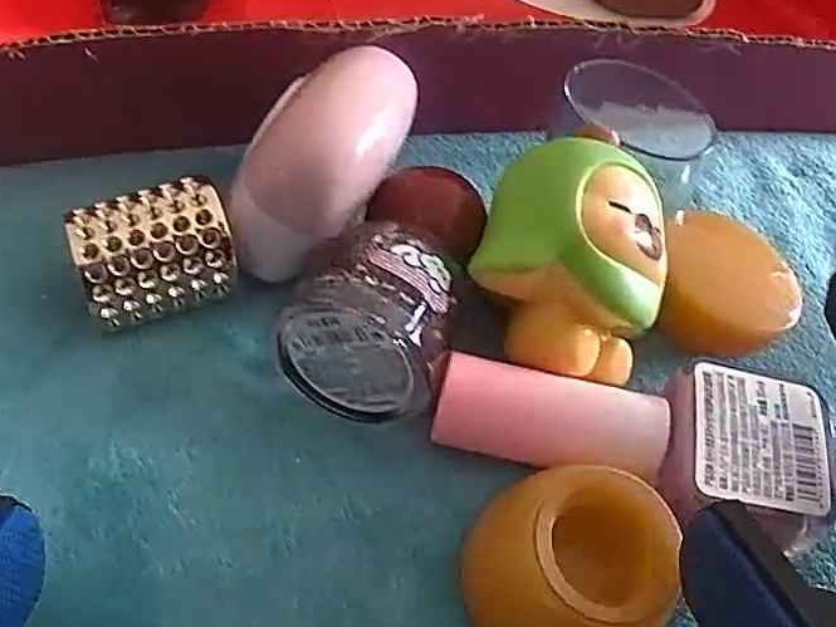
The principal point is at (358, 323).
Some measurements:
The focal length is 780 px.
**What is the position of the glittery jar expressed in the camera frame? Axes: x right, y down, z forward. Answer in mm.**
2, 6, 128

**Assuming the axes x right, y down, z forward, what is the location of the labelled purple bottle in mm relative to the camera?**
71, 28, 124

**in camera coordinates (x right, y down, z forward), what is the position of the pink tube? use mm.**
33, 24, 131

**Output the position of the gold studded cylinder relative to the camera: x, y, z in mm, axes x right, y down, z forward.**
-38, -6, 141

